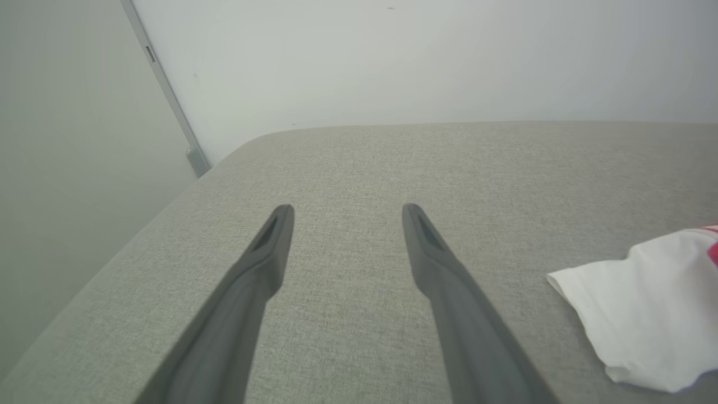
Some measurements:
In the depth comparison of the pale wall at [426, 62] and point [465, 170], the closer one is point [465, 170].
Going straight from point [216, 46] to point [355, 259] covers 66.9 centimetres.
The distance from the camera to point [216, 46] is 64.4 centimetres.
